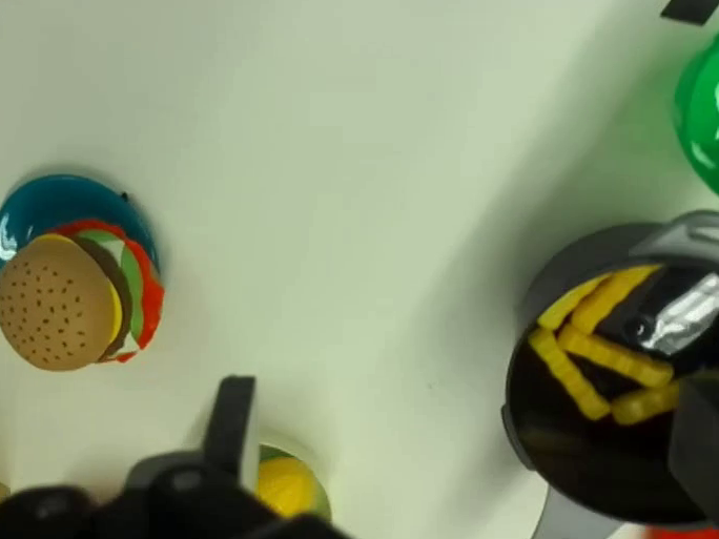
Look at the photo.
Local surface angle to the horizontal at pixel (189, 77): 0°
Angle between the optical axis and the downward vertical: 17°
